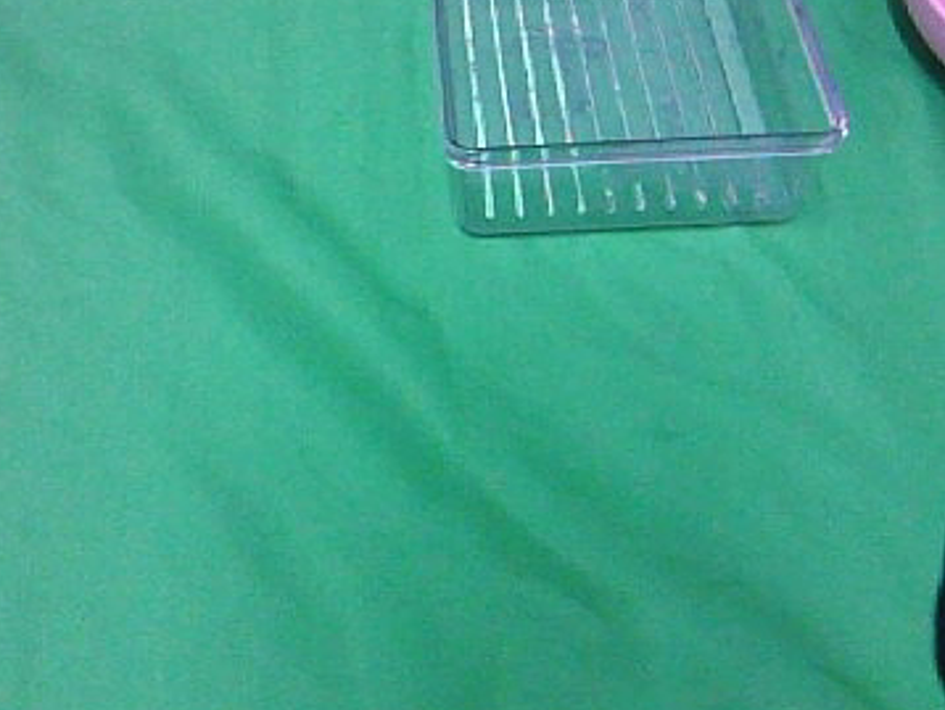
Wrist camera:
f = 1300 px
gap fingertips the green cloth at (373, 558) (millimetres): 272
